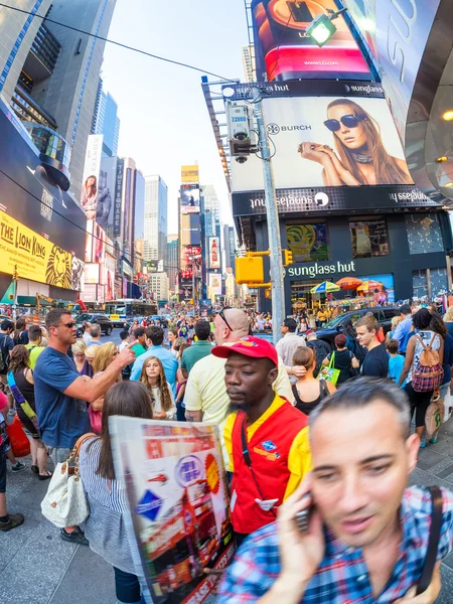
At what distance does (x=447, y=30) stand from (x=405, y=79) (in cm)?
118

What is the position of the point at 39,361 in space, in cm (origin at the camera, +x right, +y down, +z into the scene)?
(-167, 53, 300)

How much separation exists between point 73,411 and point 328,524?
113 inches

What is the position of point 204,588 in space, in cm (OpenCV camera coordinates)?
(-8, 108, 127)

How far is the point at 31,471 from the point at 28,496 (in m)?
0.75

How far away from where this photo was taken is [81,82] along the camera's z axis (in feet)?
230

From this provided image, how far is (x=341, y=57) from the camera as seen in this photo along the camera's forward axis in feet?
108

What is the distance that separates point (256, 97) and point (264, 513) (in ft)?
29.4

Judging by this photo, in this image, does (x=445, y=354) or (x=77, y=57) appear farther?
(x=77, y=57)

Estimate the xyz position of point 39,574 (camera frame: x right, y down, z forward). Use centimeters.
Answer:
(-150, 219, 271)

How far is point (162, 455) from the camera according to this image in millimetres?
1174

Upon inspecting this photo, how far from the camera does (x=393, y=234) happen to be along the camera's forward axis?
2925cm

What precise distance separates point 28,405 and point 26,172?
44647 mm

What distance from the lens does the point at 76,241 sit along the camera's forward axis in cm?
5662

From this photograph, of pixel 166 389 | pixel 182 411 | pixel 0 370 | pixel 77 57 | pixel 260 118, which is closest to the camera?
pixel 166 389

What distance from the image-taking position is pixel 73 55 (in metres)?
71.2

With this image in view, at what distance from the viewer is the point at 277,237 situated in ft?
26.5

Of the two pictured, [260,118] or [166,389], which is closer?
[166,389]

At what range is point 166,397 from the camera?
4.16m

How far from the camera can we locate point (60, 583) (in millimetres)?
2625

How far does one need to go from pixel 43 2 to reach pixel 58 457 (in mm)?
71709

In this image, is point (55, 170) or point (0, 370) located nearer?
point (0, 370)

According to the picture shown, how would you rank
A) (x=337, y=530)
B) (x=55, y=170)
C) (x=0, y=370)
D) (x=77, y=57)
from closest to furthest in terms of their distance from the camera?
(x=337, y=530)
(x=0, y=370)
(x=55, y=170)
(x=77, y=57)
